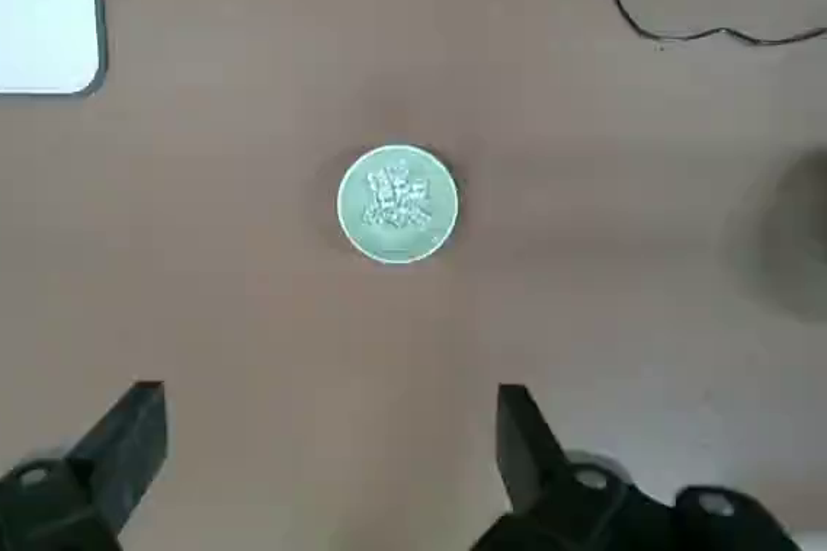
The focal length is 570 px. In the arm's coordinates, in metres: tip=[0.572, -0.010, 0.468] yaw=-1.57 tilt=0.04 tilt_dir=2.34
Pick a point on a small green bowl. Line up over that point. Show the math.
Small green bowl: at (397, 205)
Where the gripper would land: (376, 192)
Offset right in the picture ≈ 0.022 m
Offset up in the picture ≈ -0.013 m
Picture right, in the arm's axes = (cos(yaw), sin(yaw)) = (cos(-1.57), sin(-1.57)) = (0.001, -1.000)
Picture up, in the arm's axes = (-sin(yaw), cos(yaw)) = (1.000, 0.001)
Move = offset right × picture right + offset up × picture up = 0.022 × (0.001, -1.000) + (-0.013) × (1.000, 0.001) = (-0.013, -0.022) m
New position = tip + move = (0.572, -0.010) + (-0.013, -0.022) = (0.559, -0.032) m
Distance to move = √((-0.013)² + (-0.022)²) = 0.026 m
Already lined up (within 0.02 m)? 0.026 ≥ 0.02, so no
